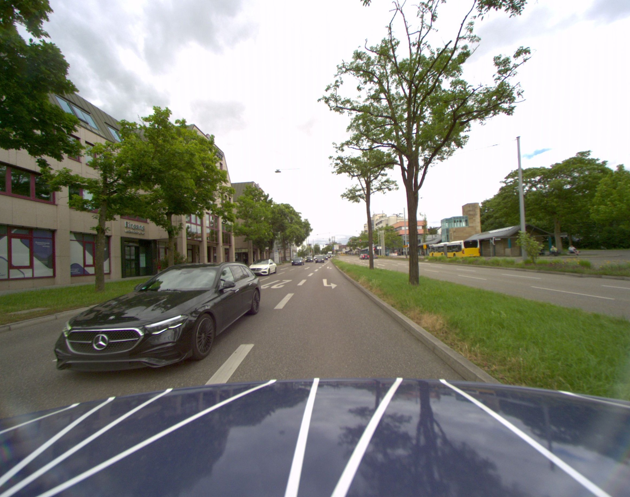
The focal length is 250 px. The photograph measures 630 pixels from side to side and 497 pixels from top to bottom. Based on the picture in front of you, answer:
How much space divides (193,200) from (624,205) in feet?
81.4

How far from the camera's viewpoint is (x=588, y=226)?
47.5m

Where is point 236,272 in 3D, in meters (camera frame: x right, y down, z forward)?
(-1.98, 0.62, 6.20)

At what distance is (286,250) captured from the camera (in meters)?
63.1

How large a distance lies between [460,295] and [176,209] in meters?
17.3

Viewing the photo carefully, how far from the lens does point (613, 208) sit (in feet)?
42.8

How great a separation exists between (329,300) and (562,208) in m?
37.2

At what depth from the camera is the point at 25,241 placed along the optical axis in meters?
14.1

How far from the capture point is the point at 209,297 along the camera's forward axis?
4556 millimetres

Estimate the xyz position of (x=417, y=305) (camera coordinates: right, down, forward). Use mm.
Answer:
(2712, 1525, 6427)

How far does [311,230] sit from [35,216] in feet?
166

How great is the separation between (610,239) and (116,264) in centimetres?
6813

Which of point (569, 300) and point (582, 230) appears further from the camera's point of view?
point (582, 230)

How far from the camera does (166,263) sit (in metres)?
19.3

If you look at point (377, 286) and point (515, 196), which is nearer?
point (377, 286)

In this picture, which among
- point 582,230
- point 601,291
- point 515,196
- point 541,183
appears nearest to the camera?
point 601,291

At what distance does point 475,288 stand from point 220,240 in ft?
88.9

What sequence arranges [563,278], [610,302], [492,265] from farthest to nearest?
1. [492,265]
2. [563,278]
3. [610,302]

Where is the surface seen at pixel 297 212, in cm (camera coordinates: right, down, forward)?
(-453, -898, 6178)

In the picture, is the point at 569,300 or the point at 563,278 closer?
the point at 569,300

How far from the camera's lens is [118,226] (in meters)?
19.7

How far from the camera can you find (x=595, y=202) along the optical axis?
1389cm

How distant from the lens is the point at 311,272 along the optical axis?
79.5ft
